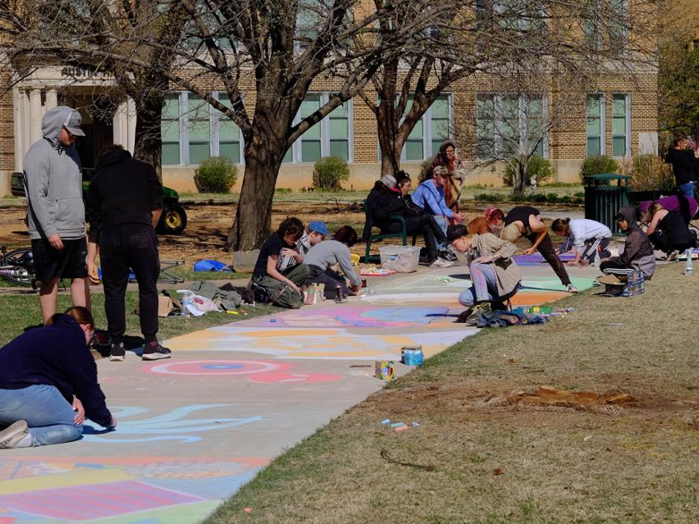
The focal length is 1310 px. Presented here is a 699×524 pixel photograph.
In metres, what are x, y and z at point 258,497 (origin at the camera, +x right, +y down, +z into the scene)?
(-0.45, 1.16, 6.48)

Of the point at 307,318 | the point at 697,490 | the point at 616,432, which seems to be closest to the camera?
the point at 697,490

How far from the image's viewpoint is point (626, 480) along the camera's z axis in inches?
264

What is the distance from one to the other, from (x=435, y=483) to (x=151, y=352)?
4.69 m

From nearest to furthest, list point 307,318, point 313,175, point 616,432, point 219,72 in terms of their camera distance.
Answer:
point 616,432
point 307,318
point 219,72
point 313,175

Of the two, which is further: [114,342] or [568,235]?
[568,235]

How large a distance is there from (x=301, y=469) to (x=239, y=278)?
10.7m

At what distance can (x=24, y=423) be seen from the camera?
757 cm

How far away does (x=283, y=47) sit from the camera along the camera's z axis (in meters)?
19.5

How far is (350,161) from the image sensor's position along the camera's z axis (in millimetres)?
47394

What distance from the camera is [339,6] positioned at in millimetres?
18199

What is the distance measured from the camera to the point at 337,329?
1285 centimetres

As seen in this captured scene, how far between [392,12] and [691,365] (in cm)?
947

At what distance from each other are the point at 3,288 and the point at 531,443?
988 centimetres

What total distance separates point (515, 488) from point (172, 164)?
128 ft

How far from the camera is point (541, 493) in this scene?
21.3ft

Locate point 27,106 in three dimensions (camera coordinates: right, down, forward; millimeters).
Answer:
(-10480, -5067, 43043)

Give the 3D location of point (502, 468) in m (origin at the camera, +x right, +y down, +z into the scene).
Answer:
(0.82, 1.10, 6.98)

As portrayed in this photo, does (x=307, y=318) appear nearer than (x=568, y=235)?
Yes

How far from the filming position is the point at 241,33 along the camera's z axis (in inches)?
763

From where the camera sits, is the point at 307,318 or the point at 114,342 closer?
the point at 114,342

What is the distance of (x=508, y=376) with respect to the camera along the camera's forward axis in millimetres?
9805

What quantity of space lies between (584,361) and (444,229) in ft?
29.7
